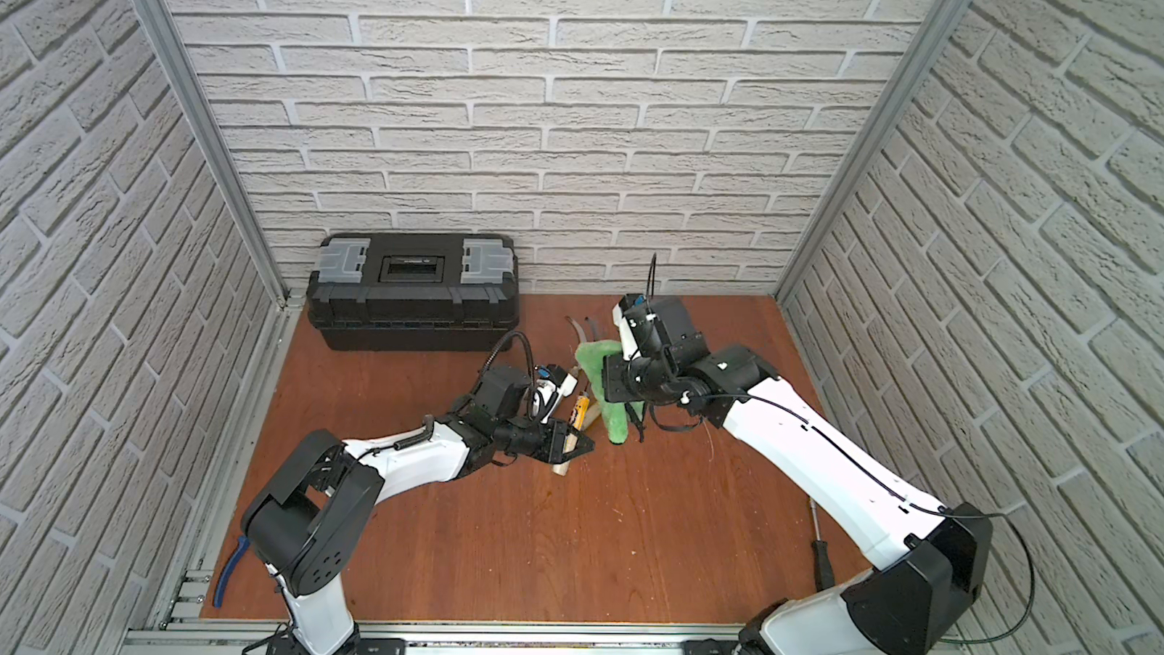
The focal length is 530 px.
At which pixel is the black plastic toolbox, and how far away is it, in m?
(366, 292), 0.996 m
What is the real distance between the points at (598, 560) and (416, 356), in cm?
54.2
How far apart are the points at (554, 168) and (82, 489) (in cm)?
90.8
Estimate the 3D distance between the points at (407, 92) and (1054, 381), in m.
1.01
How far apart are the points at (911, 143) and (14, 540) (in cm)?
138.6
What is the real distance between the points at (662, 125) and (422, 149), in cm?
44.6
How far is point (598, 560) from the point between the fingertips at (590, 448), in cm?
18.7
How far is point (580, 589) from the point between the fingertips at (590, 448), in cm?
22.2
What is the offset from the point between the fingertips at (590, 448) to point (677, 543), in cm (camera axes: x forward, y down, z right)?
3.4, 16.5, 15.1
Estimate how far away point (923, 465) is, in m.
0.85
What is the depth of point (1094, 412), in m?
0.60
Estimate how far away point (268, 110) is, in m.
0.93
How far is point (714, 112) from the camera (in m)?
0.94
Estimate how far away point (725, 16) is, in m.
0.82
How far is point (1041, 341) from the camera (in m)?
0.66
